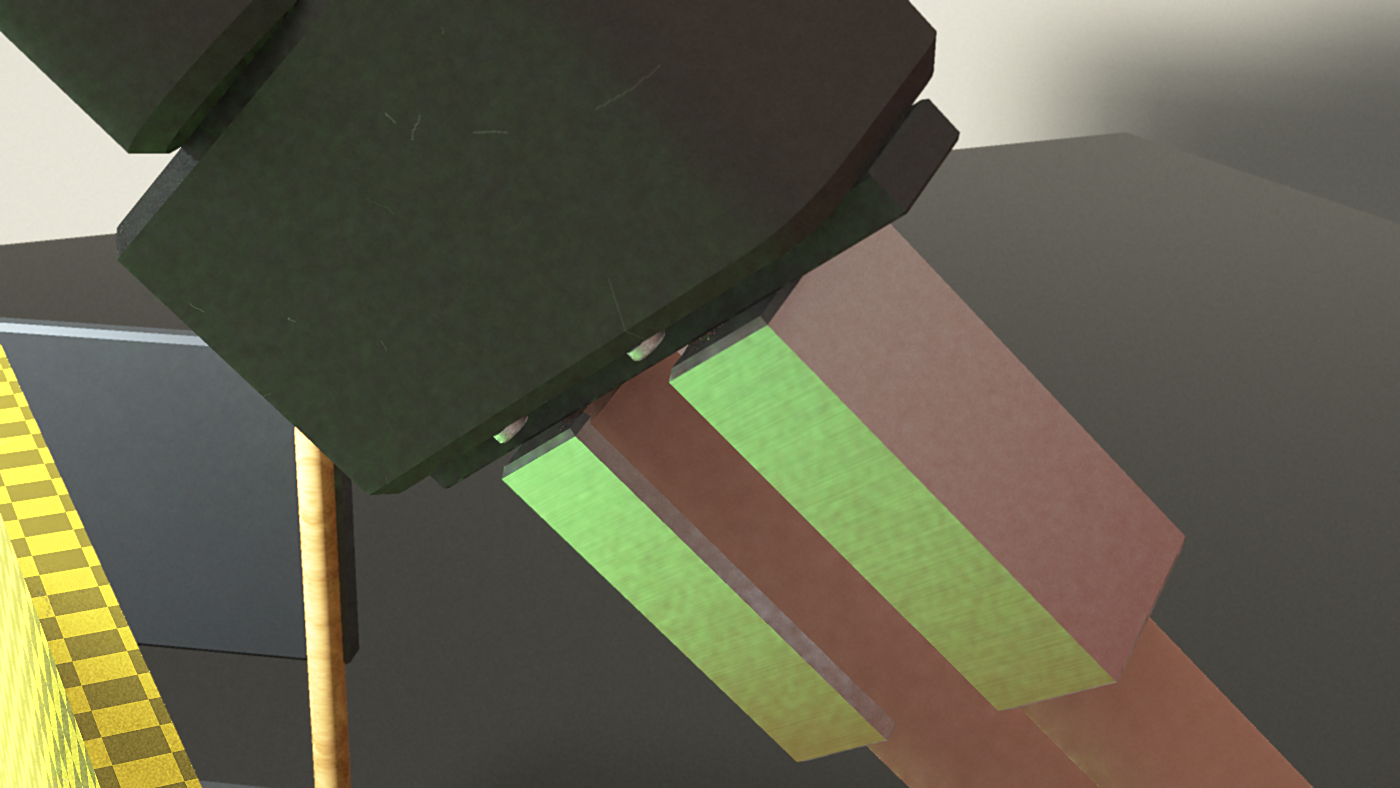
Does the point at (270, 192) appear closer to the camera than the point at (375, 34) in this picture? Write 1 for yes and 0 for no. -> 0
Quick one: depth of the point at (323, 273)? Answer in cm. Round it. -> 23 cm
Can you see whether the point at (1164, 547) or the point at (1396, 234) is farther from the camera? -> the point at (1396, 234)
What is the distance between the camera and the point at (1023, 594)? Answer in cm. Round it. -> 22 cm
